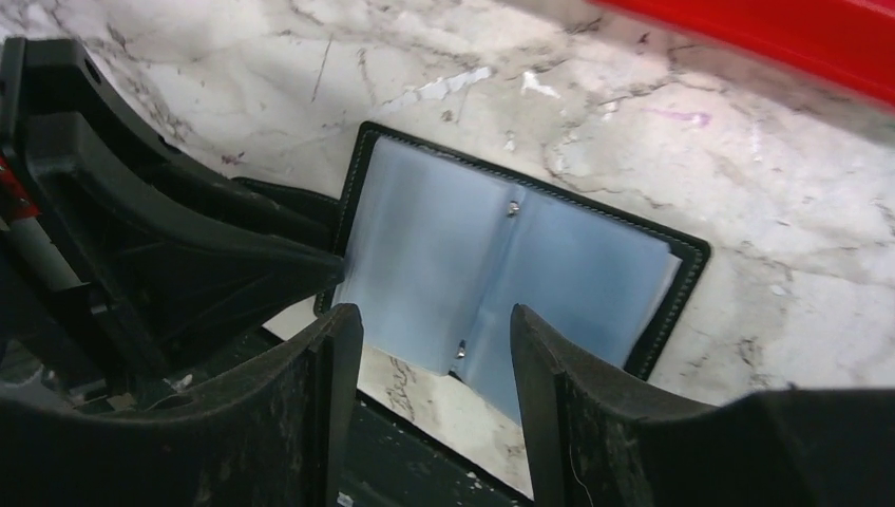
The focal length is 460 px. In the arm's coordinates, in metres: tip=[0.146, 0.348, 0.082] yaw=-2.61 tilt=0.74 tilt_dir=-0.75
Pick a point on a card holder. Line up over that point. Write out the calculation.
Card holder: at (468, 240)
Where the gripper would land: (471, 276)
Error right in the picture ≈ -0.002 m
Error up in the picture ≈ 0.016 m
Picture right, in the arm's axes = (cos(yaw), sin(yaw)) = (cos(-2.61), sin(-2.61)) = (-0.862, -0.507)
Picture up, in the arm's axes = (-sin(yaw), cos(yaw)) = (0.507, -0.862)
Move = error right · picture right + error up · picture up = -0.002 · (-0.862, -0.507) + 0.016 · (0.507, -0.862) = (0.010, -0.013) m
New position = tip + move = (0.146, 0.348) + (0.010, -0.013) = (0.156, 0.335) m
Length of the move = √(0.010² + (-0.013)²) = 0.016 m
Lined up already (within 0.02 m)? 0.016 < 0.02, so yes
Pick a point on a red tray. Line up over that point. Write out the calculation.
Red tray: at (824, 36)
Where the gripper would land: (471, 276)
Error right in the picture ≈ 0.116 m
Error up in the picture ≈ 0.086 m
Picture right, in the arm's axes = (cos(yaw), sin(yaw)) = (cos(-2.61), sin(-2.61)) = (-0.862, -0.507)
Picture up, in the arm's axes = (-sin(yaw), cos(yaw)) = (0.507, -0.862)
Move = error right · picture right + error up · picture up = 0.116 · (-0.862, -0.507) + 0.086 · (0.507, -0.862) = (-0.056, -0.133) m
New position = tip + move = (0.146, 0.348) + (-0.056, -0.133) = (0.090, 0.215) m
Length of the move = √((-0.056)² + (-0.133)²) = 0.144 m
Lined up already (within 0.02 m)? 0.144 ≥ 0.02, so no
